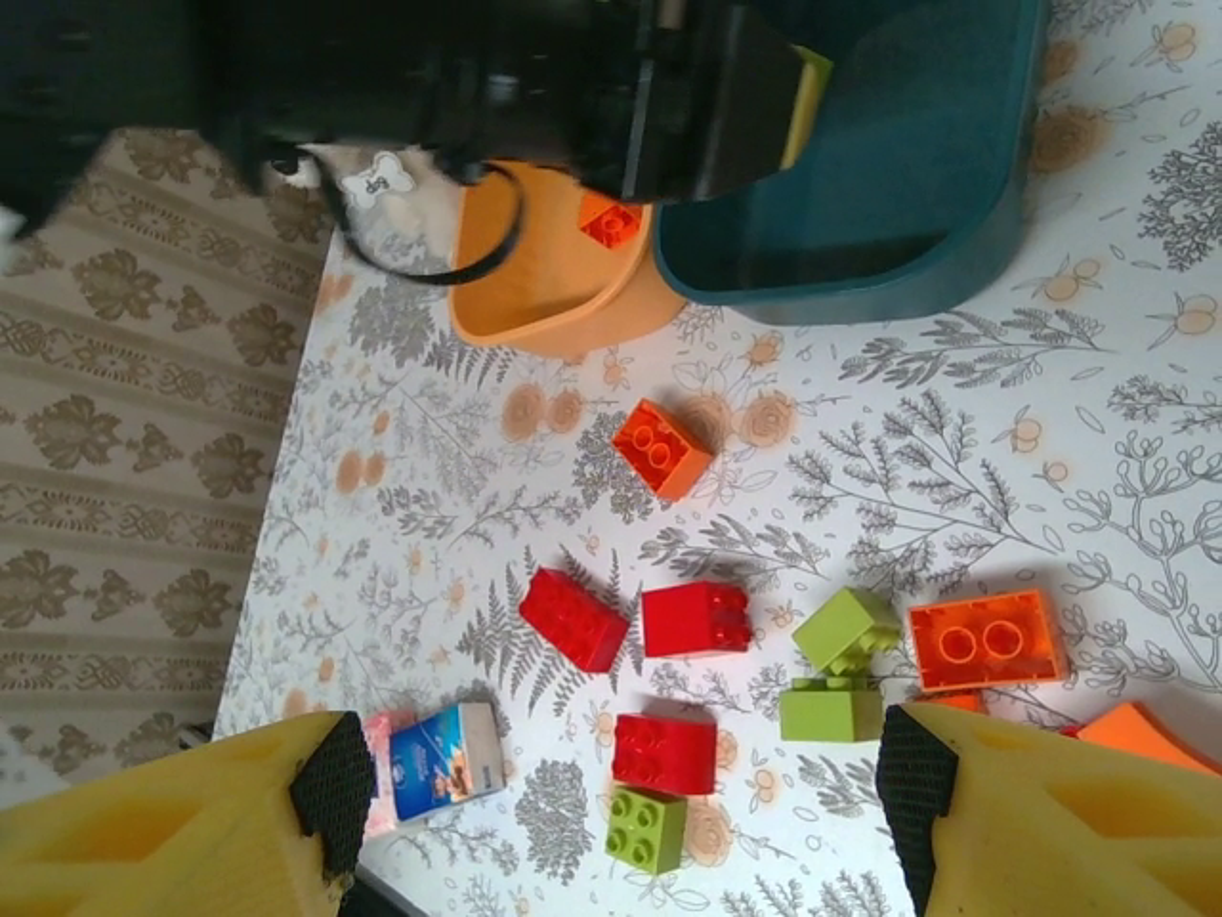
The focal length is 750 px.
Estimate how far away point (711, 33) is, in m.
0.229
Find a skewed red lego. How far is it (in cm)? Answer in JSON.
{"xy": [669, 755], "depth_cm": 34.8}
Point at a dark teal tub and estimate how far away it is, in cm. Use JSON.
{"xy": [892, 220], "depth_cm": 35.3}
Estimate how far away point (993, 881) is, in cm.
6.8
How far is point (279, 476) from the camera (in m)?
0.721
